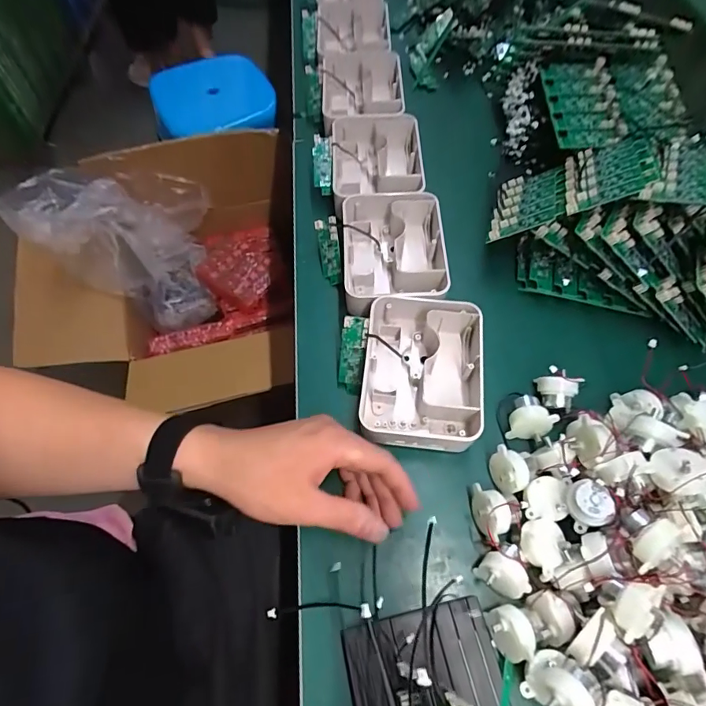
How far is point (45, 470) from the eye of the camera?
313 mm

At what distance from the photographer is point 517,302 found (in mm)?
444

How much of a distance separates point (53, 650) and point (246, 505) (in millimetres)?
127

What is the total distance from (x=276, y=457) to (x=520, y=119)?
0.457 m

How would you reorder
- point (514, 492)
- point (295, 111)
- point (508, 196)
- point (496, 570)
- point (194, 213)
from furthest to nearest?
1. point (194, 213)
2. point (295, 111)
3. point (508, 196)
4. point (514, 492)
5. point (496, 570)

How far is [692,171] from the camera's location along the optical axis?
1.271 ft

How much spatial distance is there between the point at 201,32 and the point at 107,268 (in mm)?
1363

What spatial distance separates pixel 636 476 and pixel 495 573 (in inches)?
4.59

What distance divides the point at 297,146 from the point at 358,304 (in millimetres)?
272

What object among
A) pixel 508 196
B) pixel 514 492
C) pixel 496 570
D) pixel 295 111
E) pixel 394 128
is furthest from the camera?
pixel 295 111

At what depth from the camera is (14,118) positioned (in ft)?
4.329

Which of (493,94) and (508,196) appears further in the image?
(493,94)

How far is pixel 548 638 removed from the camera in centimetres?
29.4

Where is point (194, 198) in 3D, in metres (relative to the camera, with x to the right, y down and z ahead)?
(-0.338, -0.330, 0.938)

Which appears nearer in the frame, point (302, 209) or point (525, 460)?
point (525, 460)

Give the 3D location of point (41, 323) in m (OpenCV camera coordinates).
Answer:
(-0.725, -0.069, 1.024)

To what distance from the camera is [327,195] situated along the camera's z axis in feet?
1.600

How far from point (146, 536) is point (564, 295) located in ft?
1.579

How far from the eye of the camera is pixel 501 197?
0.462m

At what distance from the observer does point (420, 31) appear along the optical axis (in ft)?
2.001

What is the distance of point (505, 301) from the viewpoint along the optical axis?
44.4 centimetres

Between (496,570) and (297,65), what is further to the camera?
(297,65)

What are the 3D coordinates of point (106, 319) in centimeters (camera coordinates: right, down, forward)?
(-57.7, -7.9, 103.2)
